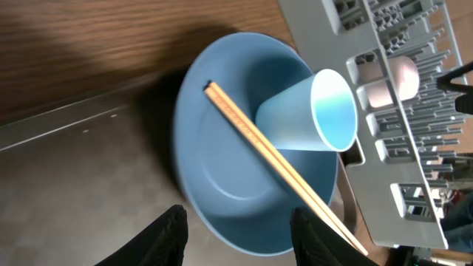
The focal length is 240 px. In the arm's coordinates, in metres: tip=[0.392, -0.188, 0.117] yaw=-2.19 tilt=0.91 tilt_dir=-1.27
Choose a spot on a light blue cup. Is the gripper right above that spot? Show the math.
Light blue cup: pixel (307, 117)
Going straight down, the gripper lands at: (142, 201)
Offset right in the picture ≈ 0.104 m
Offset up in the picture ≈ 0.070 m
Picture right, in the arm's axes = (cos(yaw), sin(yaw)) = (cos(-2.19), sin(-2.19)) = (-0.580, -0.814)
Picture up, in the arm's axes = (-sin(yaw), cos(yaw)) = (0.814, -0.580)
Move = offset right · picture right + offset up · picture up = 0.104 · (-0.580, -0.814) + 0.070 · (0.814, -0.580) = (-0.003, -0.125) m
Goal = tip + move = (0.392, -0.188) + (-0.003, -0.125) = (0.389, -0.313) m
Length of the move = √((-0.003)² + (-0.125)²) = 0.125 m
Lined up (within 0.02 m)? 0.125 ≥ 0.02, so no
